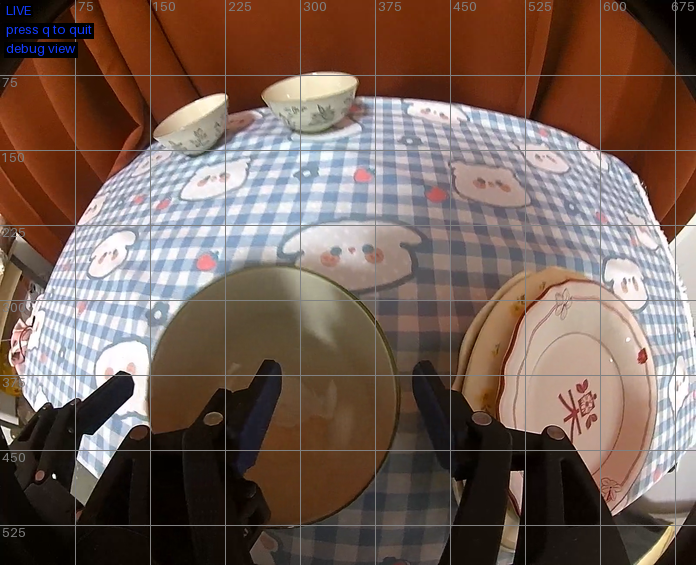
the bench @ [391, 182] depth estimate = 256 mm.
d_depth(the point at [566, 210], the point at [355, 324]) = 105 mm.
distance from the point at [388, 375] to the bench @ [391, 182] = 212 mm.
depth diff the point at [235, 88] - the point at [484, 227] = 112 mm.
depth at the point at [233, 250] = 231 mm.
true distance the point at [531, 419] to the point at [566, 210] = 265 mm.
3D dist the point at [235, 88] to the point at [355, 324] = 481 mm.
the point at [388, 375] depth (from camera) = 110 mm.
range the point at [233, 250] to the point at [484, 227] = 237 mm.
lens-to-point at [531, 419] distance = 126 mm.
